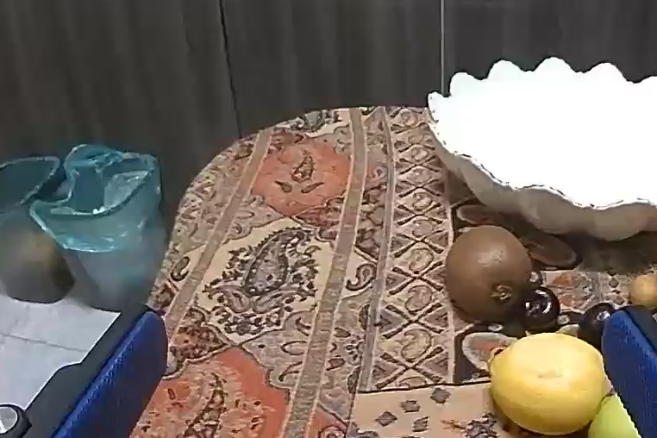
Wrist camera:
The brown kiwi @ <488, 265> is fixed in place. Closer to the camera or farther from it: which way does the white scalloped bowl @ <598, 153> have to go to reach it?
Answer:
closer
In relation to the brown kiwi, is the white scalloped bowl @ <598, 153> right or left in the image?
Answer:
right
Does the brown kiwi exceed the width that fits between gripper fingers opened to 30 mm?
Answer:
yes
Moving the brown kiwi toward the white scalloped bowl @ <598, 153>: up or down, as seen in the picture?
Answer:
up
